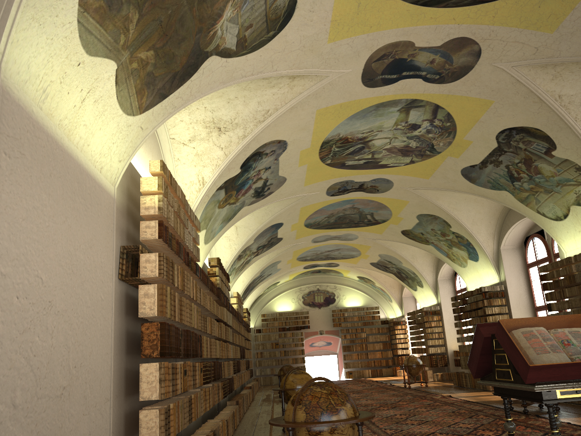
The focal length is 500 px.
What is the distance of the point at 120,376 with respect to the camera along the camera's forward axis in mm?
7110

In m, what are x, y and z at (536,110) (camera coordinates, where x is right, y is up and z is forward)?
(5.74, 2.73, 11.73)

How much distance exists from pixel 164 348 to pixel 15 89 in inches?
157

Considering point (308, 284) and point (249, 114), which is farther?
point (308, 284)

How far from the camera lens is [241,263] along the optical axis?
21.4m

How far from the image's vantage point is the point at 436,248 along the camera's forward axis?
75.6 ft

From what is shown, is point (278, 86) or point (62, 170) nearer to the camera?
point (62, 170)

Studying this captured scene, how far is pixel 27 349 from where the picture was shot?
4.32m

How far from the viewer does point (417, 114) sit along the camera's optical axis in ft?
42.1

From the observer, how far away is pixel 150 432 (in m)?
6.76

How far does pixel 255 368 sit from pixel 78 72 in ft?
106

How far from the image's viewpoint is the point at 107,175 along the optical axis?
266 inches

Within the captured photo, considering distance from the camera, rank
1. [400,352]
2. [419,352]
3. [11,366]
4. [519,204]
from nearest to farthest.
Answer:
[11,366]
[519,204]
[419,352]
[400,352]

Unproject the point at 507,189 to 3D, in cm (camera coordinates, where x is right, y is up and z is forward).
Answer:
(669, 119, 1550)

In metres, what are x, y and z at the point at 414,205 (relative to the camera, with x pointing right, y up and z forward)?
(4.85, 0.87, 19.69)

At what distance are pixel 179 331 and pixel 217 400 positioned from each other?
17.4 feet

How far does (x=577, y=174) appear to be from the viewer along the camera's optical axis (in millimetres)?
12921

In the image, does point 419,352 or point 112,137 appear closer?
point 112,137

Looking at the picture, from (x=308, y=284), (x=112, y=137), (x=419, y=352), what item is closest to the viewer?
(x=112, y=137)

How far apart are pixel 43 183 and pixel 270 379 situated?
31111 mm

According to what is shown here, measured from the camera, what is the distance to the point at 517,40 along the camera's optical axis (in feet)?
31.9

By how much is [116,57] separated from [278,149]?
23.5 feet

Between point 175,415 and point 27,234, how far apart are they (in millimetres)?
4122
